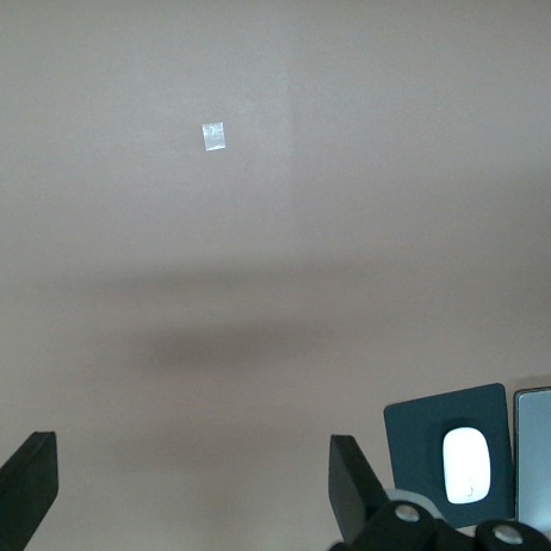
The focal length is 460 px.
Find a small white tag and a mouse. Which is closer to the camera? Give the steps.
Small white tag: pixel (212, 130), depth: about 54.1 cm
Mouse: pixel (464, 444), depth: about 60.5 cm
Comparison: 54.1 < 60.5
Closer to the camera: small white tag
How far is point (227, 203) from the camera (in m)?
0.558
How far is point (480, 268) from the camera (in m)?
0.573
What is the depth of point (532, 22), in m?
0.516
